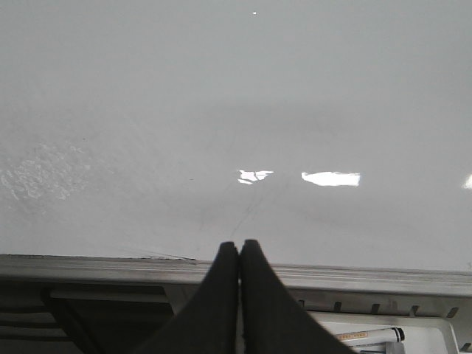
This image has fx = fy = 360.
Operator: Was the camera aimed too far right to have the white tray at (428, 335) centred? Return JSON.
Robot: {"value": "no"}
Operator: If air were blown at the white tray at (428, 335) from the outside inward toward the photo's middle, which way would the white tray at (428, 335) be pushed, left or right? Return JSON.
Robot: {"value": "left"}
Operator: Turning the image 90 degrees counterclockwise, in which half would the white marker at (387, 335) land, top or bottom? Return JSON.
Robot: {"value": "top"}
